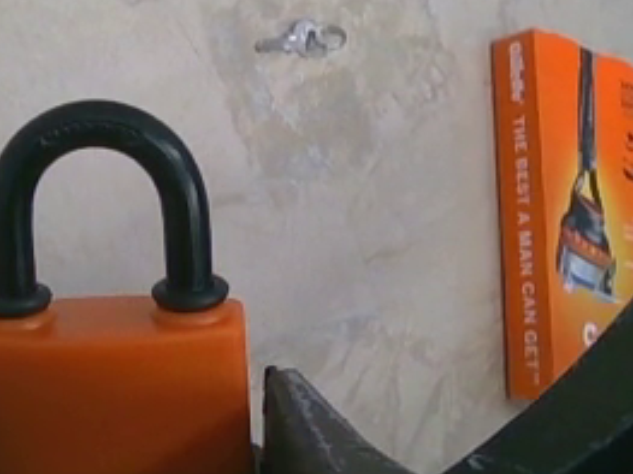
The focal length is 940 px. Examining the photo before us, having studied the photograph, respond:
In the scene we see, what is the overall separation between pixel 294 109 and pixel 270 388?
0.26 m

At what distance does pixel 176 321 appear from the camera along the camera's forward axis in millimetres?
131

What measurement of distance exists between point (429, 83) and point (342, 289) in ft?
0.38

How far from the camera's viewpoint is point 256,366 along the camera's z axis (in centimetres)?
34.8

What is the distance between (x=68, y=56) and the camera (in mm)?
310

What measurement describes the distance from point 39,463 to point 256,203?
0.23m

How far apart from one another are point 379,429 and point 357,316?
0.152 ft

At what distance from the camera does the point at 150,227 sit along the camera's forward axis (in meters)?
0.32

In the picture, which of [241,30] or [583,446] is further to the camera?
[241,30]

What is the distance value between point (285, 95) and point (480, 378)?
0.16 meters

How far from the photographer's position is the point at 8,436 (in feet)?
0.42

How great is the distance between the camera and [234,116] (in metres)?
0.36

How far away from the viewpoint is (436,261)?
42.8 cm

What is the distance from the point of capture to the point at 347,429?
4.63 inches

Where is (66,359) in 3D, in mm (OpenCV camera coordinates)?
(-35, 17, 127)

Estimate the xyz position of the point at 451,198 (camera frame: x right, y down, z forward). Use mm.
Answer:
(60, -18, 441)

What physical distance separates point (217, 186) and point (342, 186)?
0.07 m

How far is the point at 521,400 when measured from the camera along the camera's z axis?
0.46 m

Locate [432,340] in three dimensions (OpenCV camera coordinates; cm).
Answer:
(4.8, 4.5, 41.9)
